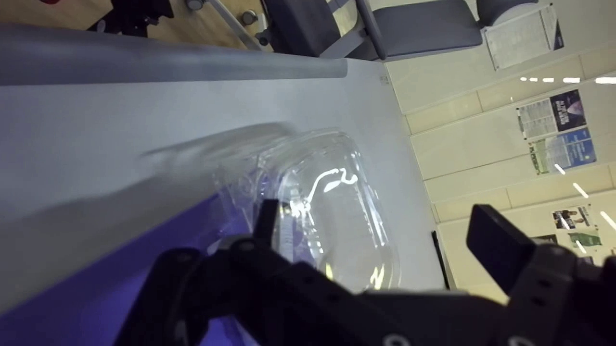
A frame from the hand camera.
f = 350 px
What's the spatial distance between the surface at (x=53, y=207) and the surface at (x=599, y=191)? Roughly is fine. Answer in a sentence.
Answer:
My estimate is 532 cm.
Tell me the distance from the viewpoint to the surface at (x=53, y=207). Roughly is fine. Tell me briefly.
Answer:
Roughly 15 cm from the viewpoint.
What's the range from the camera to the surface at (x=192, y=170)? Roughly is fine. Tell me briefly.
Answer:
Approximately 23 cm.
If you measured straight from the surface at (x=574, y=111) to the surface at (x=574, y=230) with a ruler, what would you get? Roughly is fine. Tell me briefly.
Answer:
Roughly 144 cm.
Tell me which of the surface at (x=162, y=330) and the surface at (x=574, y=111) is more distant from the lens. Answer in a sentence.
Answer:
I'd go with the surface at (x=574, y=111).
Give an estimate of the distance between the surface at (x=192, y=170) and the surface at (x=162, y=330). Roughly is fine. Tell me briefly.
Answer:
Estimated: 16 cm.
